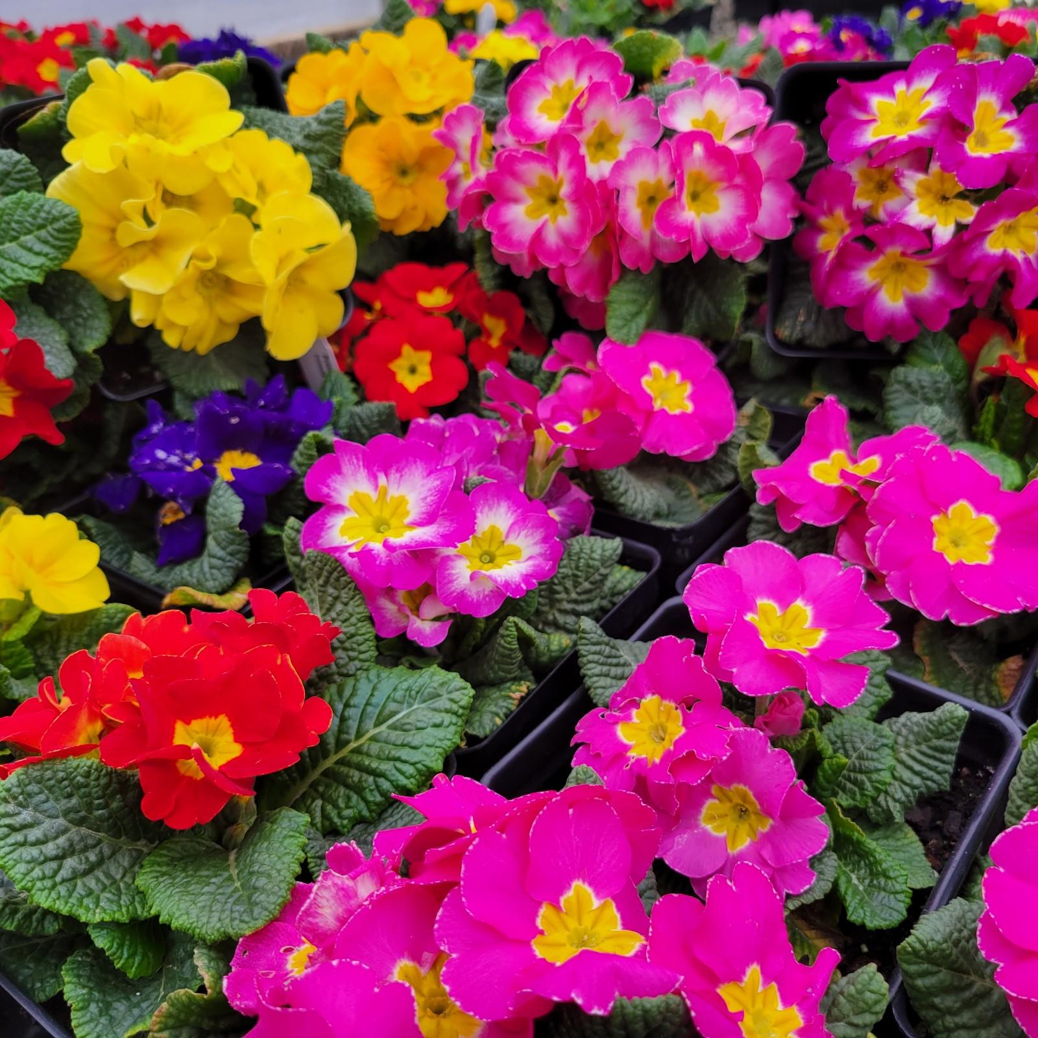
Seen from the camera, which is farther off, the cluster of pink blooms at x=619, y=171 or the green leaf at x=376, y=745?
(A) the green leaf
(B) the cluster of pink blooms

(B) the cluster of pink blooms

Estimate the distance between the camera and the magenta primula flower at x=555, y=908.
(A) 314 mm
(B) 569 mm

(A) 314 mm

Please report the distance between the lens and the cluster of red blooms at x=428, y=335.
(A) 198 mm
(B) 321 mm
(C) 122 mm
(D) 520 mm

(D) 520 mm

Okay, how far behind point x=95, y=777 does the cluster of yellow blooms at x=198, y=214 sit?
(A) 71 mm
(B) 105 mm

(B) 105 mm

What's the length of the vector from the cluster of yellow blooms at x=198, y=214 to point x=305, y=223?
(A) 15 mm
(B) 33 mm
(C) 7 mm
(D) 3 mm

(B) 33 mm

